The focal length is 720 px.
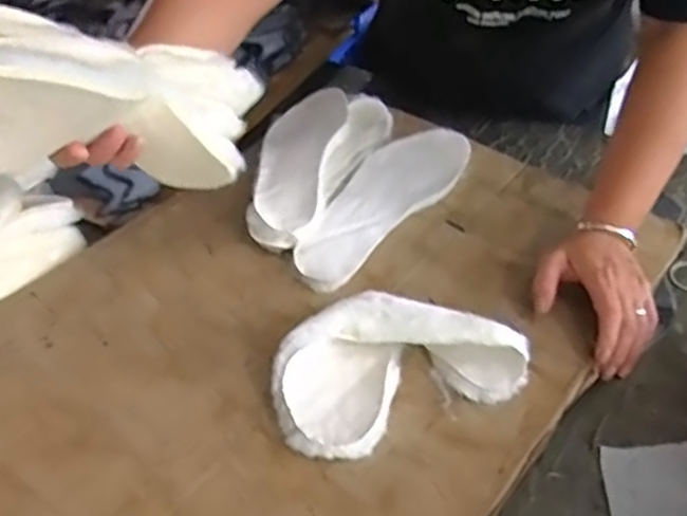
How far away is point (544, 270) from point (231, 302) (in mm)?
296

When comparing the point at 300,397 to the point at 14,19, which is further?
the point at 300,397

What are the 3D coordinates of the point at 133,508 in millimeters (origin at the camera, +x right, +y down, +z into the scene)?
(-158, 189, 546)

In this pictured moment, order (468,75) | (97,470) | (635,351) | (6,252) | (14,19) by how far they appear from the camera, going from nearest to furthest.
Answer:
(14,19) → (97,470) → (635,351) → (6,252) → (468,75)

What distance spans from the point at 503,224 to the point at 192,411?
379 mm

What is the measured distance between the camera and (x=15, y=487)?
55.9cm

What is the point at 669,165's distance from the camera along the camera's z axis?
699 millimetres

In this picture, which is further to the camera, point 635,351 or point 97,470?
point 635,351

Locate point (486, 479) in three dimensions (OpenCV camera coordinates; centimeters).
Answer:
(11.0, 17.0, 55.5)

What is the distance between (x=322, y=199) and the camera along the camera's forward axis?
0.762 metres

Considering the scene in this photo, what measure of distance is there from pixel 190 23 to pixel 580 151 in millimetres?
497

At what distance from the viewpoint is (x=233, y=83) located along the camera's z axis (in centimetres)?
61.1

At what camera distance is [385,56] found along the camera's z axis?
1045mm

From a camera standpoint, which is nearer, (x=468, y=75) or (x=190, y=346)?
(x=190, y=346)

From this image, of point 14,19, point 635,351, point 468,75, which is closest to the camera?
point 14,19

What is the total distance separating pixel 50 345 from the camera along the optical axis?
0.658 m

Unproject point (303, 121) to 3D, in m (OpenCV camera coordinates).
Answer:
(-0.048, -0.166, 0.875)

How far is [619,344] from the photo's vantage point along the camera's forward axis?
2.054ft

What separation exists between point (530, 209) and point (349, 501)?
0.398 m

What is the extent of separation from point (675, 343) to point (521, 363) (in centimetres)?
18.4

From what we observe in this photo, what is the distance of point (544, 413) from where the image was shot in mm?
596

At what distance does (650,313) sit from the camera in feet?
2.140

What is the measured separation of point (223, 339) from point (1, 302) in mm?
227
